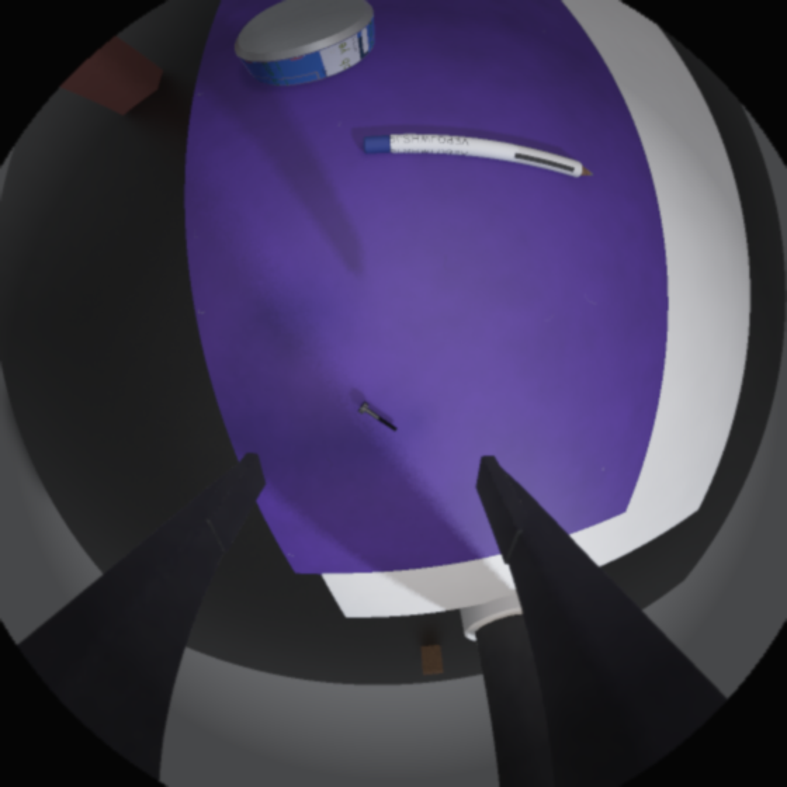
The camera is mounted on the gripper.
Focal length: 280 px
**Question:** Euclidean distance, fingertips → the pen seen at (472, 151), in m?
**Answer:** 0.165 m away.

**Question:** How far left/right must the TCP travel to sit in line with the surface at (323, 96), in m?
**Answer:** Estimate: 0.031 m left.

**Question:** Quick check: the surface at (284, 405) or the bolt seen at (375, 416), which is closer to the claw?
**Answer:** That would be the bolt seen at (375, 416).

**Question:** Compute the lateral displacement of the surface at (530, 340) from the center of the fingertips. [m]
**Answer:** 0.089 m right to line up with the surface at (530, 340).

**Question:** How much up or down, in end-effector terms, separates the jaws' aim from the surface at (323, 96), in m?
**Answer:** A correction of 0.196 m up.

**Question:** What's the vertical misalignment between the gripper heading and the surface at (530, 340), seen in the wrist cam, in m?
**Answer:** 0.041 m up.

